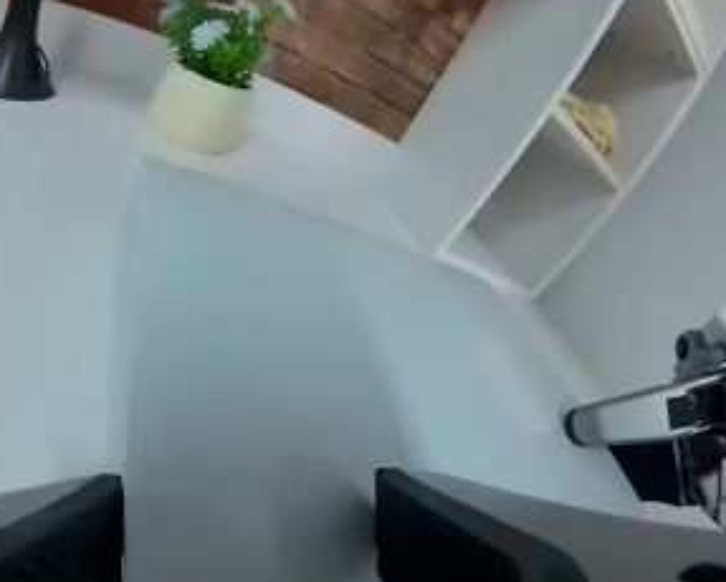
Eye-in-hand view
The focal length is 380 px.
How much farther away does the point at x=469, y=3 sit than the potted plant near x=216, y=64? The gap is 30.1 cm.
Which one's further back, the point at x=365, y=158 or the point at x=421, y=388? I think the point at x=365, y=158.
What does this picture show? It shows a pale, mostly bare surface seen past two dark gripper fingers, with a potted plant and a white shelf unit beyond it.
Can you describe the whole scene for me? A tilted view looks over a smooth, pale surface, with dark gripper fingers at the bottom and a green plant with pale flowers in a cream pot near the top. A white shelf unit holding a yellowish item stands at the upper right, next to a brick-patterned area. Part of a black and metallic device shows at the right edge, and a dark object with a round base sits at the upper left.
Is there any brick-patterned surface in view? Yes, there is a reddish-brown brick pattern at the top.
